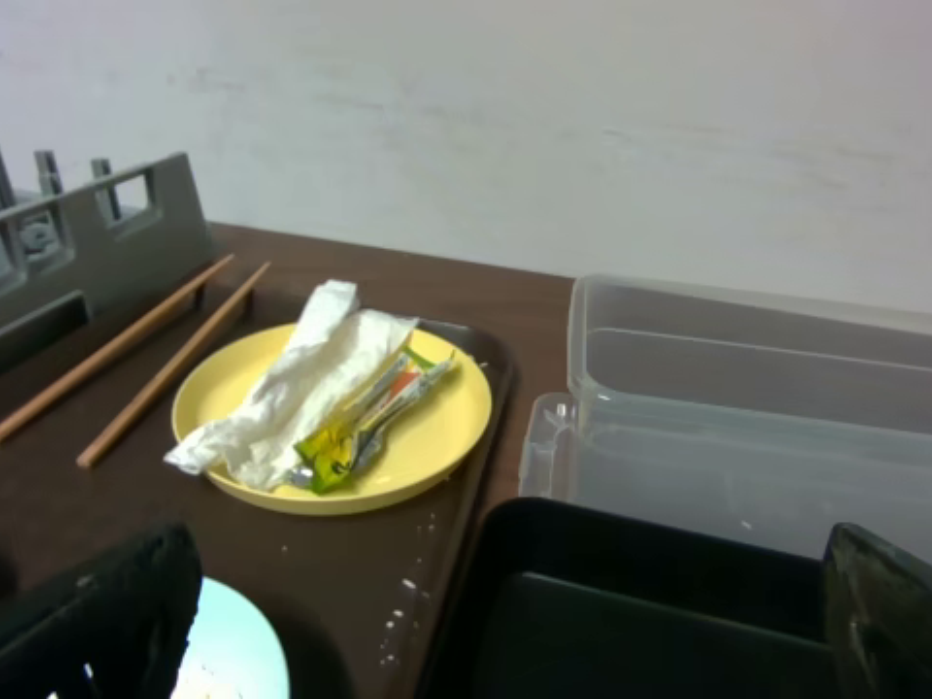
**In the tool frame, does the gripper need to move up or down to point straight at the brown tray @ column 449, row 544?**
Down.

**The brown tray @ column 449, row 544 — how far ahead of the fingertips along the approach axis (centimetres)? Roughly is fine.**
17 cm.

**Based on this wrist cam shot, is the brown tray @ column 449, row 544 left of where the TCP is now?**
Yes.

